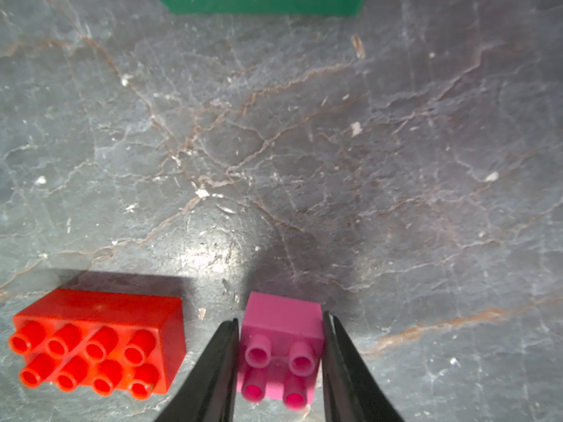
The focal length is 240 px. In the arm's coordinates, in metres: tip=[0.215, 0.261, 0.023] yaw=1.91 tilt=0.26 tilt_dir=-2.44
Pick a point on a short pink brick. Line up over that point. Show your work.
Short pink brick: at (283, 365)
Where the gripper would land: (288, 341)
Gap right in the picture ≈ -0.002 m
Gap up in the picture ≈ -0.002 m
Picture right, in the arm's axes = (cos(yaw), sin(yaw)) = (cos(1.91), sin(1.91)) = (-0.333, 0.943)
Picture up, in the arm's axes = (-sin(yaw), cos(yaw)) = (-0.943, -0.333)
Move = gap right × picture right + gap up × picture up = -0.002 × (-0.333, 0.943) + (-0.002) × (-0.943, -0.333) = (0.003, -0.001) m
Target = tip + move = (0.215, 0.261) + (0.003, -0.001) = (0.218, 0.260) m
Length of the move = √(0.003² + (-0.001)²) = 0.003 m
Lined up before the move (within 0.02 m)? 0.003 < 0.02, so yes
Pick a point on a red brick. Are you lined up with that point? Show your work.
Red brick: at (101, 344)
Where the gripper would land: (288, 341)
Gap right in the picture ≈ -0.073 m
Gap up in the picture ≈ -0.001 m
Picture right, in the arm's axes = (cos(yaw), sin(yaw)) = (cos(1.91), sin(1.91)) = (-0.333, 0.943)
Picture up, in the arm's axes = (-sin(yaw), cos(yaw)) = (-0.943, -0.333)
Move = gap right × picture right + gap up × picture up = -0.073 × (-0.333, 0.943) + (-0.001) × (-0.943, -0.333) = (0.025, -0.069) m
Target = tip + move = (0.215, 0.261) + (0.025, -0.069) = (0.240, 0.192) m
Length of the move = √(0.025² + (-0.069)²) = 0.073 m
Lined up (within 0.02 m)? 0.073 ≥ 0.02, so no
